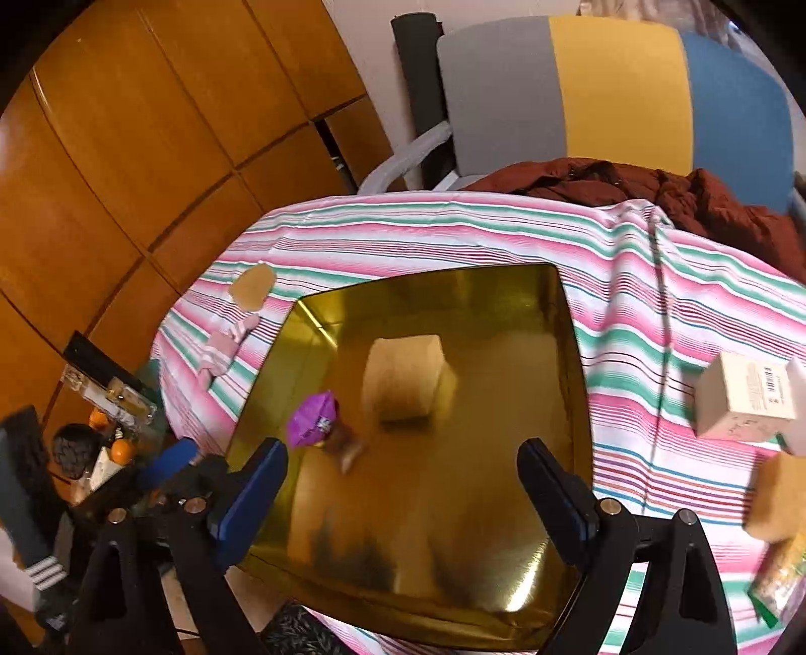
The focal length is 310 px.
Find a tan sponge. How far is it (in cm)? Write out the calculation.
Pixel: (401, 374)
Opposite edges: (401, 338), (405, 418)
Apparent span = √((405 - 401)² + (418 - 338)²) = 80 px
Physical span ≈ 6.6 cm
Depth = focal length · physical span / apparent span = 310 · 6.6 / 80 = 25.6 cm
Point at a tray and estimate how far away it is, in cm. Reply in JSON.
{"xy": [426, 544], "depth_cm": 18.5}
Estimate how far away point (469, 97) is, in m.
0.670
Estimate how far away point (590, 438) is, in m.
0.140
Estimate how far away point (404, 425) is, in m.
0.247
